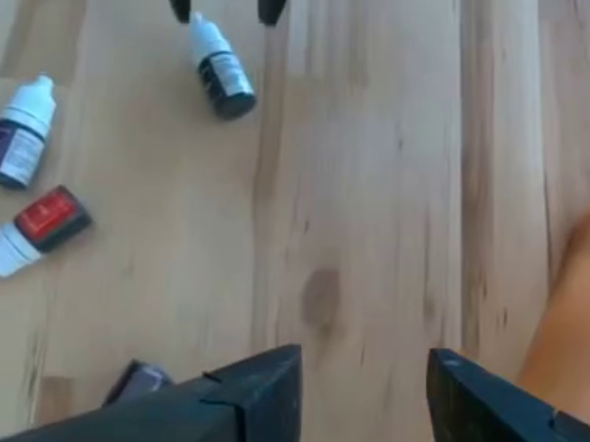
**Gripper needs to go left or right to reach the bottle located at (10, 155)?**
left

**Gripper needs to go left or right to reach the cap located at (35, 102)?**
left

**How far should I advance the hand so its fingertips are level with the cap located at (35, 102)? Give it in cm. Roughly is fine.**
12

**Is the bottle located at (10, 155) still farther away than 20 cm along the line the tool tip is pointing? Reply YES or NO.**
NO

